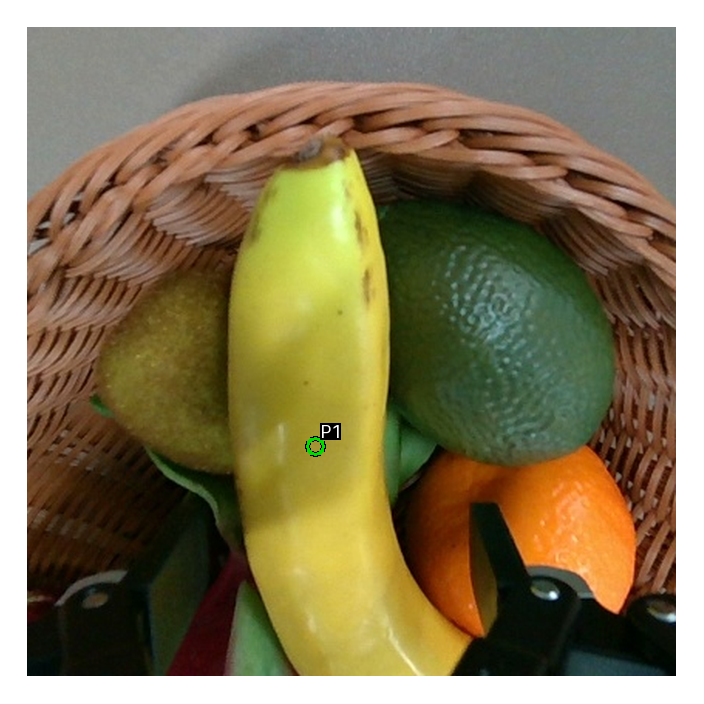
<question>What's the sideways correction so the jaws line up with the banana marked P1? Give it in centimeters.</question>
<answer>left 0.3</answer>
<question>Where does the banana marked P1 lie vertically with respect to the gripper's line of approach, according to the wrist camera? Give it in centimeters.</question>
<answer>up 3.4</answer>
